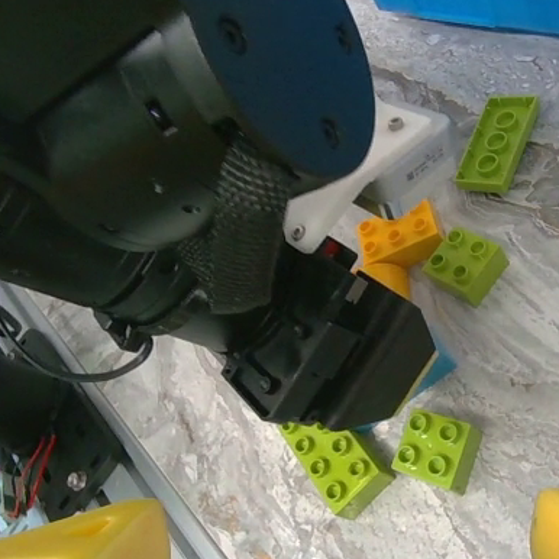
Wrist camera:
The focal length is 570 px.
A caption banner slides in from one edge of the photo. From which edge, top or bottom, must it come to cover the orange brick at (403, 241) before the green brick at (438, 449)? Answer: top
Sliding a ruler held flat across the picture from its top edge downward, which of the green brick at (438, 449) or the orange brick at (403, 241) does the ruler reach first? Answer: the orange brick
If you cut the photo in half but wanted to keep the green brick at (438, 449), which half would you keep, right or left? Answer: right
